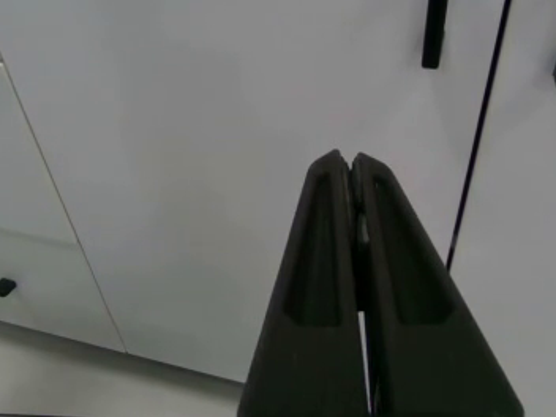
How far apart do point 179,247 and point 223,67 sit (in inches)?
8.73

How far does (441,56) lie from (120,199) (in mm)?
338

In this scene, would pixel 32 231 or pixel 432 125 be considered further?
pixel 32 231

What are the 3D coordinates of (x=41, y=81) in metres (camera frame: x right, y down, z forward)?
(-0.199, -0.108, 0.449)

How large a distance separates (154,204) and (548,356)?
395 millimetres

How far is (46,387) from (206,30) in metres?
0.67

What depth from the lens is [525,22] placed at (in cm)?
28.8

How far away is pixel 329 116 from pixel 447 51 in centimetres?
10.1

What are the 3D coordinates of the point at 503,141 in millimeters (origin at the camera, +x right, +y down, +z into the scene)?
(155, -46, 343)

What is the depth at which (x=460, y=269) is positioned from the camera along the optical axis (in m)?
0.43

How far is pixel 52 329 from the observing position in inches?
29.80

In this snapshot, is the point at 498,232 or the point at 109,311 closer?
the point at 498,232

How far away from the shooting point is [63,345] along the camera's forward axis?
86.5cm

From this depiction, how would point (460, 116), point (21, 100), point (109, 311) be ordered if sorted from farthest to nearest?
point (109, 311)
point (21, 100)
point (460, 116)

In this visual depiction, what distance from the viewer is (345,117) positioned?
0.38 meters

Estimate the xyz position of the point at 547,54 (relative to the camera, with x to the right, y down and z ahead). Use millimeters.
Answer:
(162, -92, 295)

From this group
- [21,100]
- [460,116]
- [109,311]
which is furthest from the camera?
[109,311]

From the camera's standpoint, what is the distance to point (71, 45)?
0.41 m

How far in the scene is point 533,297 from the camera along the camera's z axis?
424mm

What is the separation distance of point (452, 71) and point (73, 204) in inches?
15.77

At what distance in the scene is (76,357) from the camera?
84.6cm

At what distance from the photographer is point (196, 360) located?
685mm
